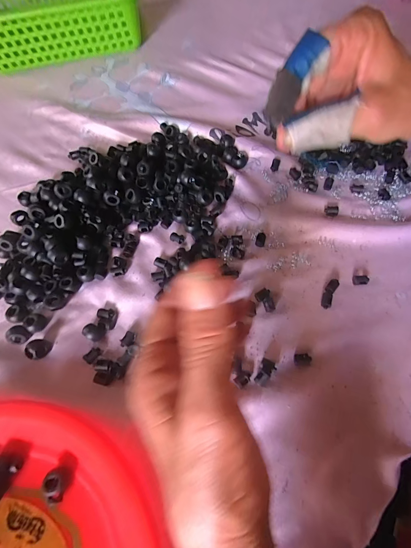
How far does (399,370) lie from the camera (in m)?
0.215

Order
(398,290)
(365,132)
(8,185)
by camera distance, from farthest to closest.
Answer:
(8,185)
(398,290)
(365,132)

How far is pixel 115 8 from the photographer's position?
442 mm

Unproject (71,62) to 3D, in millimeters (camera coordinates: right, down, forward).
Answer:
(-206, -343, 506)

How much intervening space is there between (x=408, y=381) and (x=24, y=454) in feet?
1.040

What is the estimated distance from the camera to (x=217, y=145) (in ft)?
1.197

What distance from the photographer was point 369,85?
0.175 metres

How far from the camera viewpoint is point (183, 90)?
435 millimetres

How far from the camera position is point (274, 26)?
0.474 meters

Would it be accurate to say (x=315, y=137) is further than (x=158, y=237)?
No

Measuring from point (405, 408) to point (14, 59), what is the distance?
0.684 metres

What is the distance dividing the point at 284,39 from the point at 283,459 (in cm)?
58.1

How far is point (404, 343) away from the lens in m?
0.221

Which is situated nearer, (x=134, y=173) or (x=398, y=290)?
(x=398, y=290)

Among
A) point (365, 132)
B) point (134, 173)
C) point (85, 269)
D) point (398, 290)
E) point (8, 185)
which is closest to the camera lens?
point (365, 132)

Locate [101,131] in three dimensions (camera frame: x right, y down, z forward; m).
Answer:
(-0.130, -0.191, 0.410)

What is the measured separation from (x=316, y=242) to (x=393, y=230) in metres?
0.081

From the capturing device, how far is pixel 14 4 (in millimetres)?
565

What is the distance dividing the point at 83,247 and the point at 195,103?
266mm

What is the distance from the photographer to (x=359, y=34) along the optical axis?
167 millimetres

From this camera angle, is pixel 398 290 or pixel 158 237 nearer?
pixel 398 290

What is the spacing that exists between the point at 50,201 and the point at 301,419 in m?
0.333

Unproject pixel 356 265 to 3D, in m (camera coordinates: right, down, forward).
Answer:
(0.159, -0.009, 0.269)
